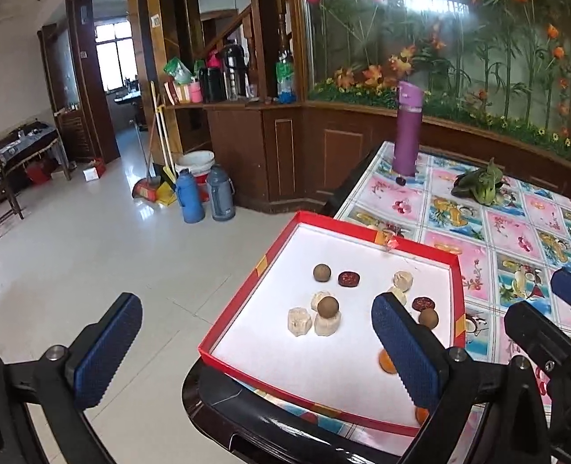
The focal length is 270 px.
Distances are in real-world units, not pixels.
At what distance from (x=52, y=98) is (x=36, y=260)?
3.327m

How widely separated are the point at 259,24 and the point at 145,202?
5.282 feet

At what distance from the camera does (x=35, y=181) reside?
251.4 cm

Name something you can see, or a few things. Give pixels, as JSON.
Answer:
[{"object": "orange", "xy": [385, 362]}]

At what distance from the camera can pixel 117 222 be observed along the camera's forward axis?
5.906ft

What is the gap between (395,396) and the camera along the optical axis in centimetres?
22.2

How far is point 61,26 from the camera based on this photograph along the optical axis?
2008 mm

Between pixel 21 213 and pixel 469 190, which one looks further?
pixel 21 213

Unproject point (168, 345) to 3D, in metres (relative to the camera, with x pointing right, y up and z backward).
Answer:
(-0.500, -0.505, -1.047)

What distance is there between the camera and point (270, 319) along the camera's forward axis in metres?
0.298

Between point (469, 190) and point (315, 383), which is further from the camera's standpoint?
point (469, 190)

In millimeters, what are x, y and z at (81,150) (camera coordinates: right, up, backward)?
(-2815, 1122, -2890)

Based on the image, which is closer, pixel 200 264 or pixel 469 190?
pixel 469 190

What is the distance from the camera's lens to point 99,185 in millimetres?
2385

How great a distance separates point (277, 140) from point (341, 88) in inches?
19.19

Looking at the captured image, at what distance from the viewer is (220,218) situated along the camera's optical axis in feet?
5.834

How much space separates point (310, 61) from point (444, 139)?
2.801ft

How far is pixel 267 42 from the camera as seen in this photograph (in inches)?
52.32
